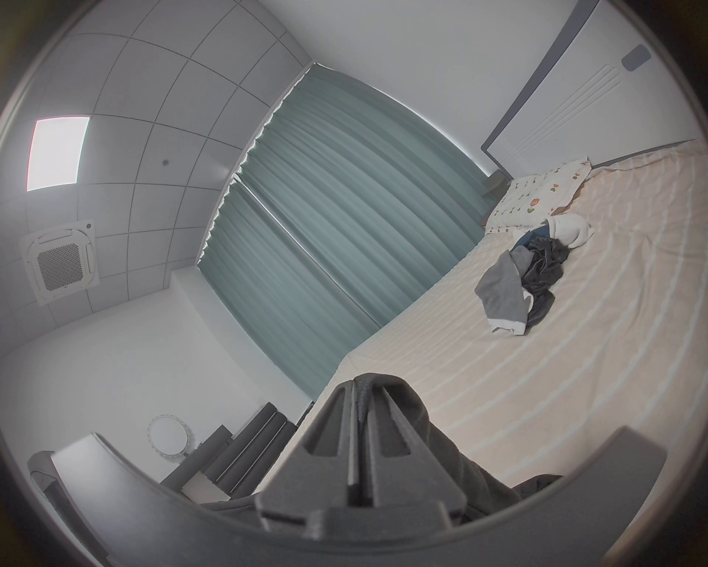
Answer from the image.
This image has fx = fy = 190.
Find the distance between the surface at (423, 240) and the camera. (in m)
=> 1.612 meters
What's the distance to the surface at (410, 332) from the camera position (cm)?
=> 101.4 centimeters
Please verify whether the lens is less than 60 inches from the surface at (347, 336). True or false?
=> false
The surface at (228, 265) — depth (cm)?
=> 240.1 centimeters
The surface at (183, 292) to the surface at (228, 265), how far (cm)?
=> 84.5 centimeters
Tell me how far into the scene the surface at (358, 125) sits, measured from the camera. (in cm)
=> 150.0 centimeters
